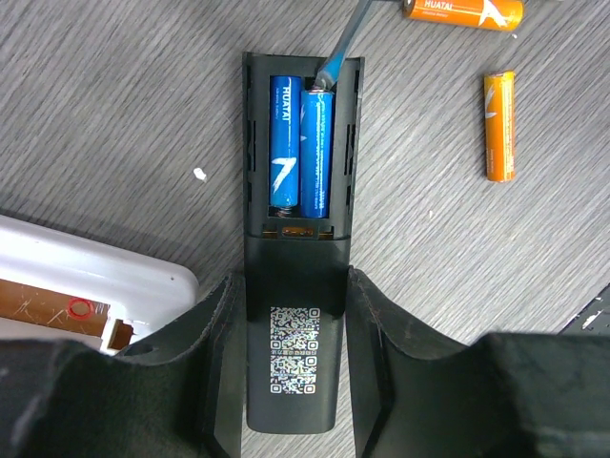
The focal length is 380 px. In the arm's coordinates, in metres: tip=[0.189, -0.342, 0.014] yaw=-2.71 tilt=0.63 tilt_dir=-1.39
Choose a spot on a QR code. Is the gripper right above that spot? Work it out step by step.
QR code: pixel (295, 326)
Going straight down, the gripper lands at: (297, 276)
Error right in the image ≈ -0.003 m
Error up in the image ≈ -0.015 m
Image right, in the arm's axes = (cos(yaw), sin(yaw)) = (cos(-2.71), sin(-2.71)) = (-0.908, -0.418)
Image up, in the arm's axes = (-sin(yaw), cos(yaw)) = (0.418, -0.908)
Move = error right × image right + error up × image up = -0.003 × (-0.908, -0.418) + (-0.015) × (0.418, -0.908) = (-0.004, 0.015) m
Goal = tip + move = (0.189, -0.342) + (-0.004, 0.015) = (0.185, -0.327) m
Length of the move = √((-0.004)² + 0.015²) = 0.016 m
Lined up (within 0.02 m)? 0.016 < 0.02, so yes
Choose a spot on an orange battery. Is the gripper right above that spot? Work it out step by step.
Orange battery: pixel (497, 14)
Going straight down, the gripper lands at: (297, 276)
Error right in the image ≈ 0.072 m
Error up in the image ≈ 0.098 m
Image right, in the arm's axes = (cos(yaw), sin(yaw)) = (cos(-2.71), sin(-2.71)) = (-0.908, -0.418)
Image up, in the arm's axes = (-sin(yaw), cos(yaw)) = (0.418, -0.908)
Move = error right × image right + error up × image up = 0.072 × (-0.908, -0.418) + 0.098 × (0.418, -0.908) = (-0.024, -0.119) m
Goal = tip + move = (0.189, -0.342) + (-0.024, -0.119) = (0.165, -0.461) m
Length of the move = √((-0.024)² + (-0.119)²) = 0.121 m
Lined up (within 0.02 m)? 0.121 ≥ 0.02, so no
